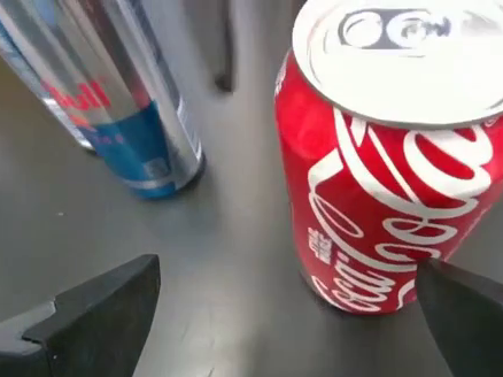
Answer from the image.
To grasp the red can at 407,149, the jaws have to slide right.
